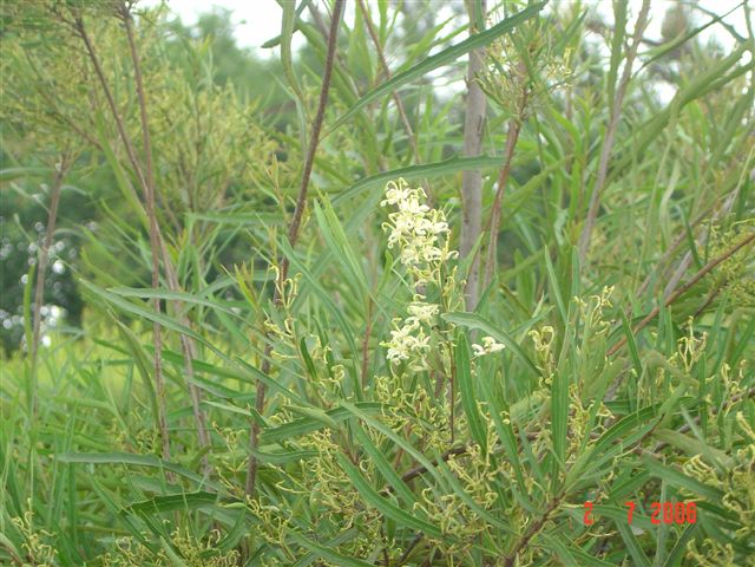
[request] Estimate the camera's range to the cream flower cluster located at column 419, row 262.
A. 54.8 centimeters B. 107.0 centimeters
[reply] B
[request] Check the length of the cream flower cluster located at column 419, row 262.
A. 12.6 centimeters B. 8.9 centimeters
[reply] A
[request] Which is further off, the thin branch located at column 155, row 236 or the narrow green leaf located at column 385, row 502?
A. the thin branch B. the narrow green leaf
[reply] A
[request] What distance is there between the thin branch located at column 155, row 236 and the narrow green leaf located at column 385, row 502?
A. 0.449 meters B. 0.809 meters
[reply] A
